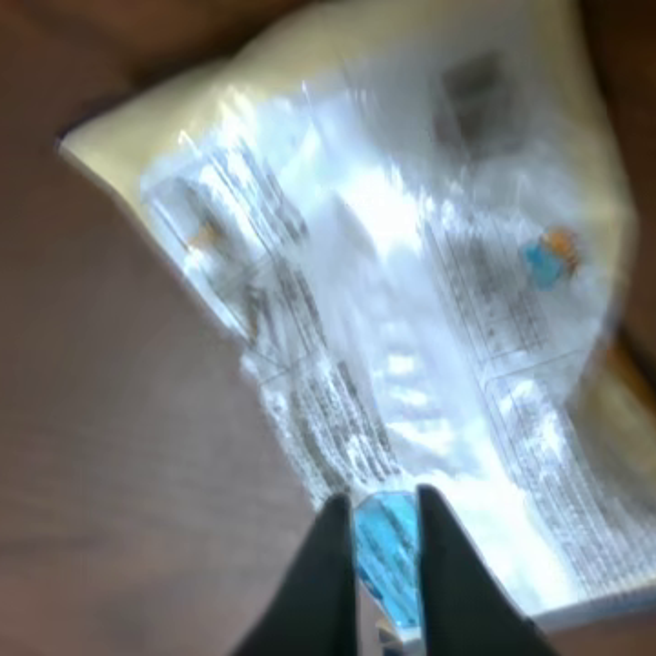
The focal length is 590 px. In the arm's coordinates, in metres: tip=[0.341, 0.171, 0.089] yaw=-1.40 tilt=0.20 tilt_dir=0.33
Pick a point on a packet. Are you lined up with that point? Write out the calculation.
Packet: at (410, 310)
Where the gripper would land: (378, 374)
Error right in the picture ≈ 0.008 m
Error up in the picture ≈ 0.020 m
Picture right, in the arm's axes = (cos(yaw), sin(yaw)) = (cos(-1.40), sin(-1.40)) = (0.170, -0.985)
Picture up, in the arm's axes = (-sin(yaw), cos(yaw)) = (0.985, 0.170)
Move = error right × picture right + error up × picture up = 0.008 × (0.170, -0.985) + 0.020 × (0.985, 0.170) = (0.021, -0.004) m
New position = tip + move = (0.341, 0.171) + (0.021, -0.004) = (0.362, 0.167) m
Distance to move = √(0.021² + (-0.004)²) = 0.021 m
Lined up (within 0.02 m)? 0.021 ≥ 0.02, so no
